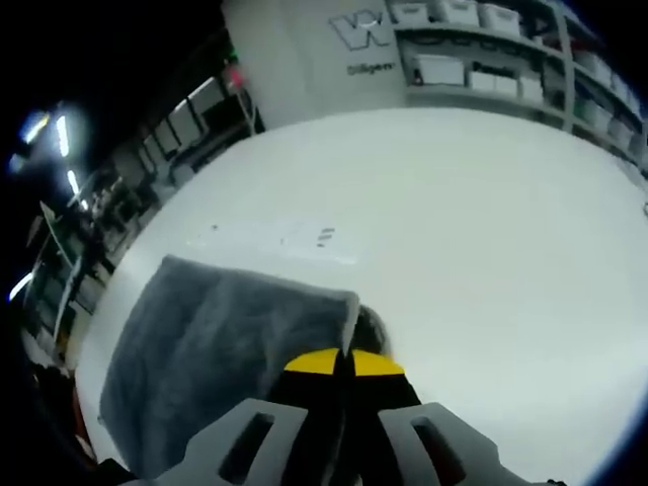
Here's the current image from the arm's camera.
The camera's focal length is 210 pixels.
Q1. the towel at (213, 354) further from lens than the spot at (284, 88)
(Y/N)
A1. N

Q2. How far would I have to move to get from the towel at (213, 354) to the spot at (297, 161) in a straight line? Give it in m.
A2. 0.361 metres or so.

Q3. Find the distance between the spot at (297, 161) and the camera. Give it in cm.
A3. It's roughly 38.7 centimetres from the lens.

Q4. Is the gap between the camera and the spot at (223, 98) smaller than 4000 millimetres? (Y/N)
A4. Y

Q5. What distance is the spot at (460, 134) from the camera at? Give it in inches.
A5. It's 12.8 inches away.

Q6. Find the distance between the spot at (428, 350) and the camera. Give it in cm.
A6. Roughly 12.0 centimetres.

